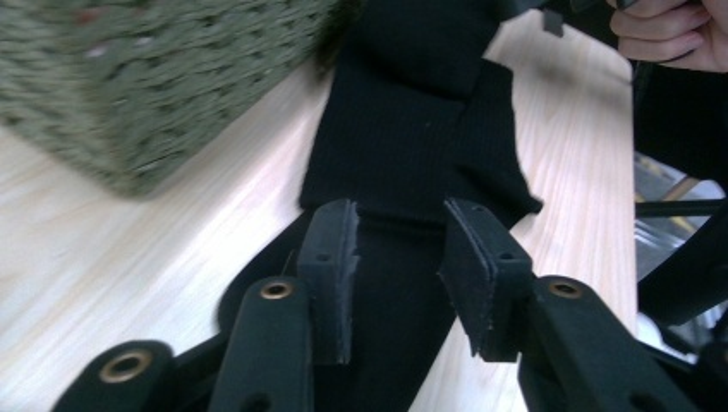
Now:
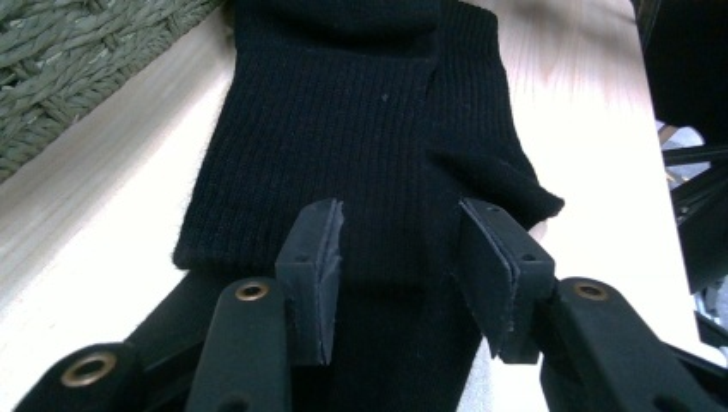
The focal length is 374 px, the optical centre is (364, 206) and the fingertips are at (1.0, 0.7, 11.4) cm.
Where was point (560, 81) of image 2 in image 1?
[559, 123]
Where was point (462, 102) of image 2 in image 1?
[480, 131]
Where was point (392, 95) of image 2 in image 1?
[433, 122]
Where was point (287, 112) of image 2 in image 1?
[362, 127]
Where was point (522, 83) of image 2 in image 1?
[528, 122]
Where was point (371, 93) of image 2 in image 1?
[419, 120]
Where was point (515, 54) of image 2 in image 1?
[527, 101]
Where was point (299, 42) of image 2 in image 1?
[375, 78]
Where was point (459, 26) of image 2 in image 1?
[484, 78]
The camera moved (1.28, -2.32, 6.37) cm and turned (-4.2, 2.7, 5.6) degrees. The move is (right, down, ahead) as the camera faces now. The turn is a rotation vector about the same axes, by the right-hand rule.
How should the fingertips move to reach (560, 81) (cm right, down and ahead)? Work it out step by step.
In image 1: (559, 123)
Lens distortion: small
Without the rotation = (559, 123) rotated by (4.2, -2.7, -5.6) degrees = (531, 78)
Disparity in x = 531 - 560 = -29 px
Pixels from centre = 531 - 364 = 167 px
Depth = (focal length * move right - pixels from centre * move ahead) / disparity = (374 * 1.28 - 167 * 6.37) / (-29) = (478.72 - 1063.79) / (-29) = -585.07 / (-29) = 20.2 cm
Right of the camera = (x - centre x) * depth / focal length = (560 - 364) * 20.2 / 374 = 10.6 cm
Down from the camera = (y - centre y) * depth / focal length = (81 - 206) * 20.2 / 374 = -6.8 cm
Offset = (right, down, depth) - fingertips = (10.6, -6.8, 20.2) - (1.0, 0.7, 11.4) = (9.6, -7.5, 8.8) cm
Is that point where the fingertips would close? no
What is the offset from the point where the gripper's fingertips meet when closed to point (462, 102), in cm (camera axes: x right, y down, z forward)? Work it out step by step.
In image 1: (480, 131)
Lens distortion: small
Without the rotation = (480, 131) rotated by (4.2, -2.7, -5.6) degrees = (454, 93)
Disparity in y = 93 - 102 = -9 px, too small to triangulate
Estimated depth: about 15.7 cm
Right of the camera = (x - centre x) * depth / focal length = (462 - 364) * 15.7 / 374 = 4.1 cm
Down from the camera = (y - centre y) * depth / focal length = (102 - 206) * 15.7 / 374 = -4.4 cm
Offset = (right, down, depth) - fingertips = (4.1, -4.4, 15.7) - (1.0, 0.7, 11.4) = (3.1, -5.1, 4.3) cm
Is that point where the fingertips would close? no
